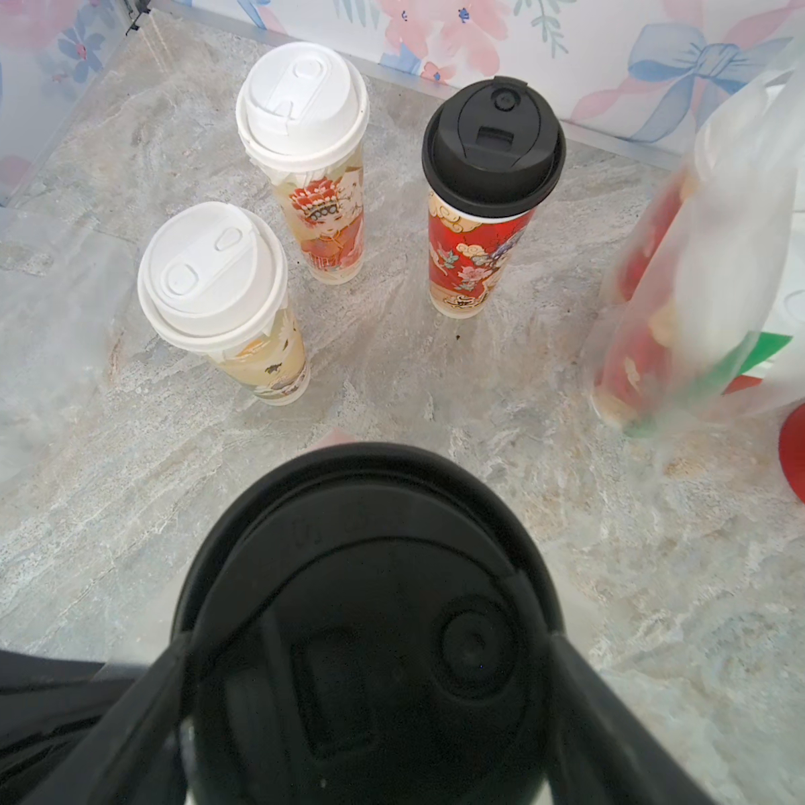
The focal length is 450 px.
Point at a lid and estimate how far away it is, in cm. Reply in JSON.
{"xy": [496, 138], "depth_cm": 27.8}
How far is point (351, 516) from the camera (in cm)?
9.5
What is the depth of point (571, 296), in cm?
44.7
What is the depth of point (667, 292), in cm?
27.1
